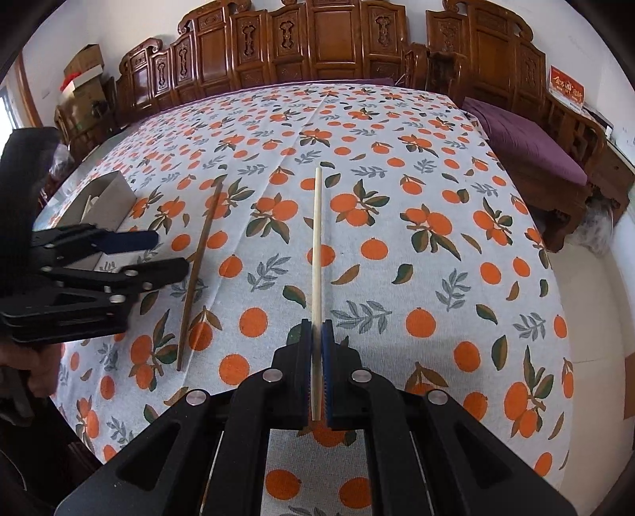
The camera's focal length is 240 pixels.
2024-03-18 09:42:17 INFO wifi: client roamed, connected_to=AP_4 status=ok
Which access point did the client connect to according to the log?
AP_4
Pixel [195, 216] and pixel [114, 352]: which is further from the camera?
Pixel [195, 216] is further.
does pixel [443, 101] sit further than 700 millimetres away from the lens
no
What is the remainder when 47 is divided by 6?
The remainder is 5.
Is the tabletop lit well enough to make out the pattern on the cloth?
Yes, the tabletop is bright and the pattern on the cloth is clear.
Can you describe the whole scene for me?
A table covered with a white cloth printed with oranges and leaves fills most of the view, with carved wooden seating behind it. A black gripper at the bottom is at a pale stick, and a darker brown stick lies on the cloth to its left. Another black gripper device and part of a person's hand are at the left edge.
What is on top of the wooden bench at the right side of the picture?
It is a purple seat cushion.
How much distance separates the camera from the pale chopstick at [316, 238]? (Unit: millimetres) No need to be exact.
Maybe 181 millimetres.
